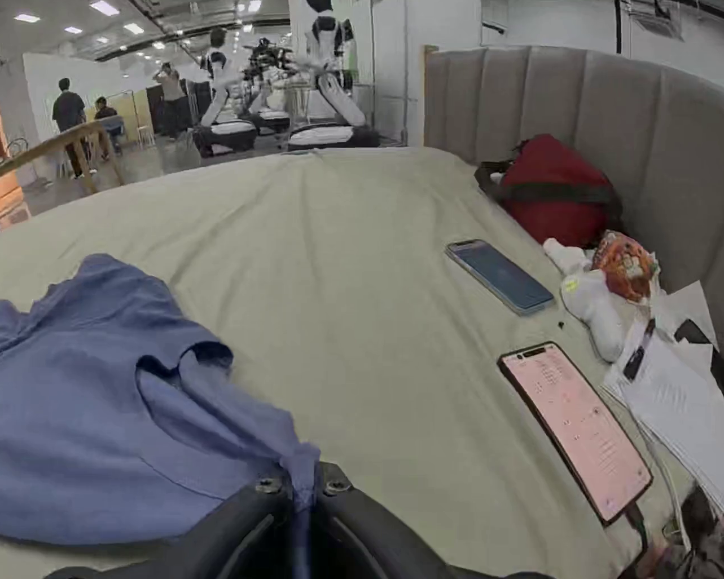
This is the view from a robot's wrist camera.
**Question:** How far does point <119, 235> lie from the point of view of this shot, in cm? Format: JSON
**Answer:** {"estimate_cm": 47.0}

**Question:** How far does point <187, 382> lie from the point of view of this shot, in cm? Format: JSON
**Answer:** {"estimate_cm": 18.2}

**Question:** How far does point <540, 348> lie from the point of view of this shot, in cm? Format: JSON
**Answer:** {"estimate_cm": 27.4}

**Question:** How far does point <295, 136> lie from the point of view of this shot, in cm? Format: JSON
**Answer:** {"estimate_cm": 228.0}

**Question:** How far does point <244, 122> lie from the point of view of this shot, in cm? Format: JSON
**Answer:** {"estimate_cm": 326.5}

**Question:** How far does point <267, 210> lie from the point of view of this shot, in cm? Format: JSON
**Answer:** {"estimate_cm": 52.4}

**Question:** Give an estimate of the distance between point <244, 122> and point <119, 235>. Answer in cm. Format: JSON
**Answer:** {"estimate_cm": 346.9}

